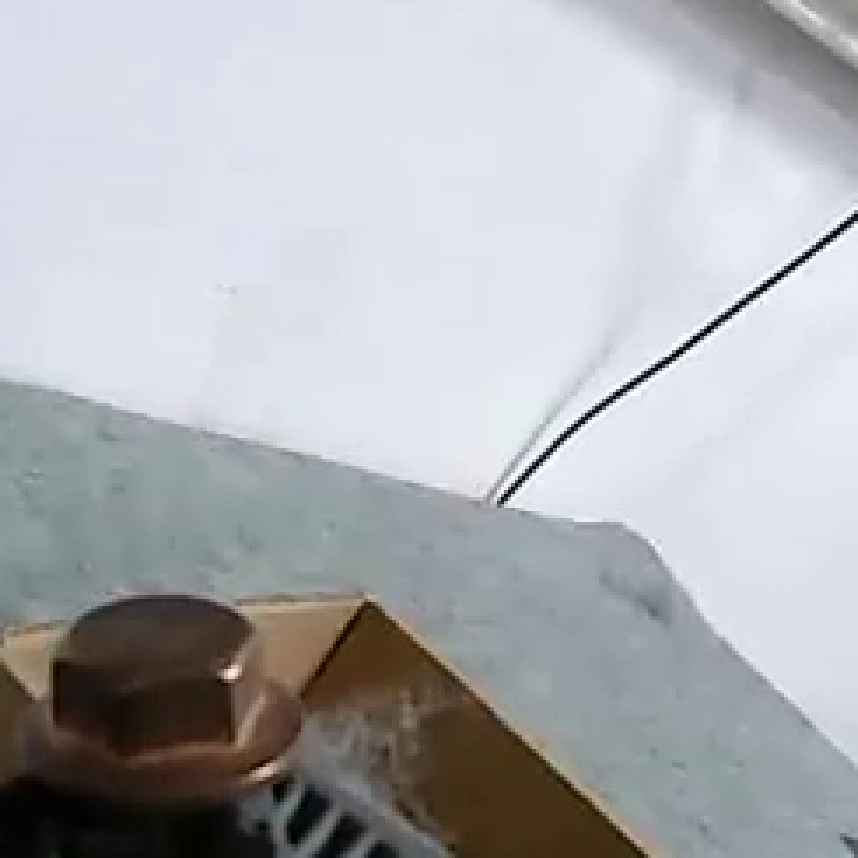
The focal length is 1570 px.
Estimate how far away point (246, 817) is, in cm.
11.8
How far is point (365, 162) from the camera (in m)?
0.54
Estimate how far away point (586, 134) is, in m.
0.58
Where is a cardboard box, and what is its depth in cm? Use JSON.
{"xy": [534, 828], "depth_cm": 42.2}
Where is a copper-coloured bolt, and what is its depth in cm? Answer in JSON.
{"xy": [166, 712], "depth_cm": 11.6}
